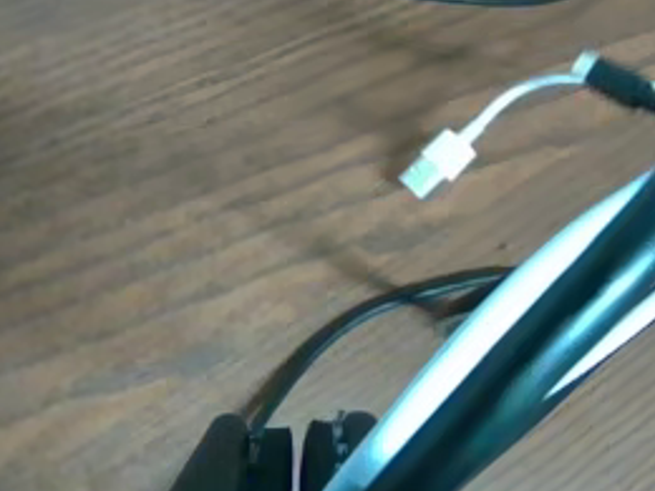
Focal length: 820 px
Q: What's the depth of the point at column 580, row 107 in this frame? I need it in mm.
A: Estimated at 340mm.
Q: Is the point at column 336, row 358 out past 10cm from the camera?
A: yes
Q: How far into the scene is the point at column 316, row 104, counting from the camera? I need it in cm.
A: 31.2cm or so.
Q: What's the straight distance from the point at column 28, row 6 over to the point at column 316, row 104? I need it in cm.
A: About 11.4cm, straight-line.
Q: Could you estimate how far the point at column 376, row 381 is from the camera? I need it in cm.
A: I'd estimate 28.8cm.
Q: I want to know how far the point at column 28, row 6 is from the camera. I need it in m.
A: Its depth is about 0.295m.
